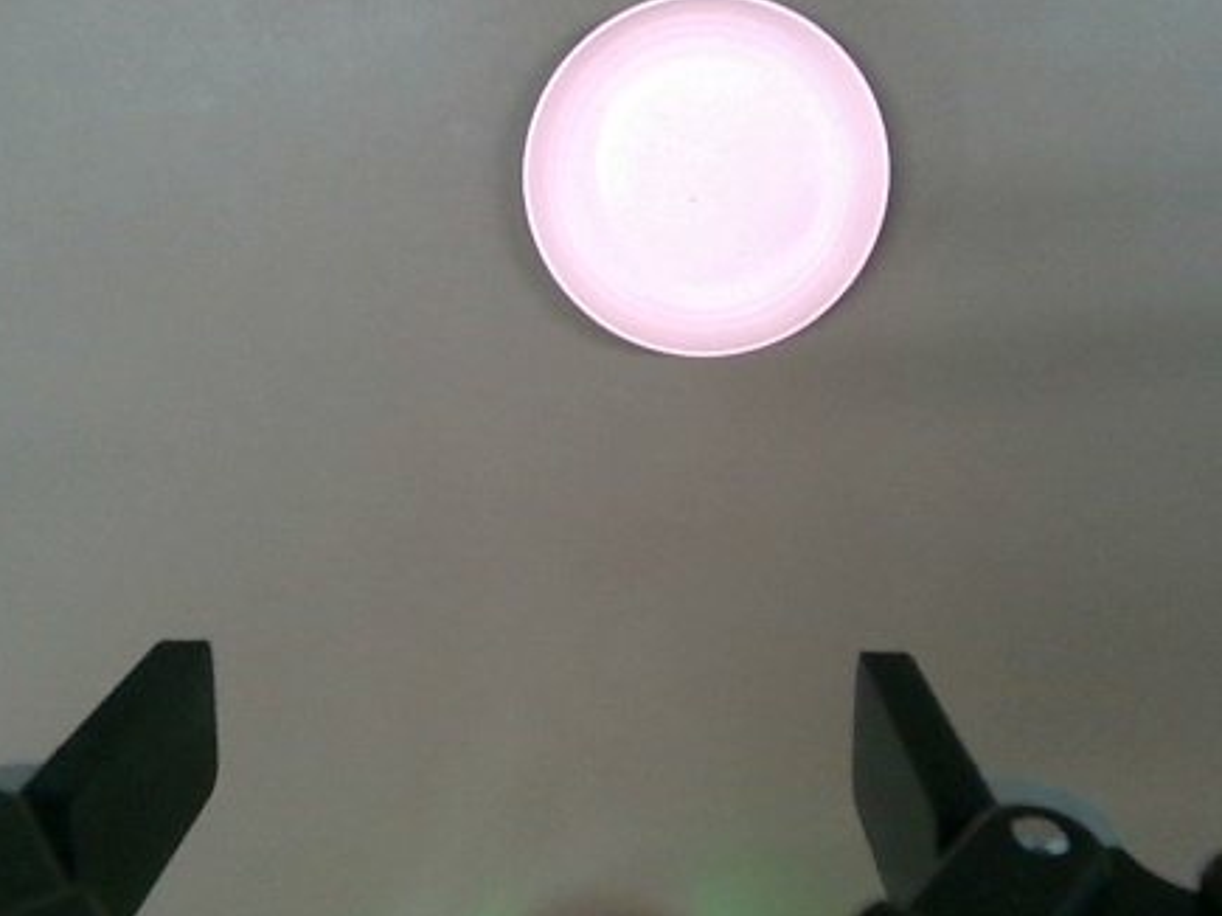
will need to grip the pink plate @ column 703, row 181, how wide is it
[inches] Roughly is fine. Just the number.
8

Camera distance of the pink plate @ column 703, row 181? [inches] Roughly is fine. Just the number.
24

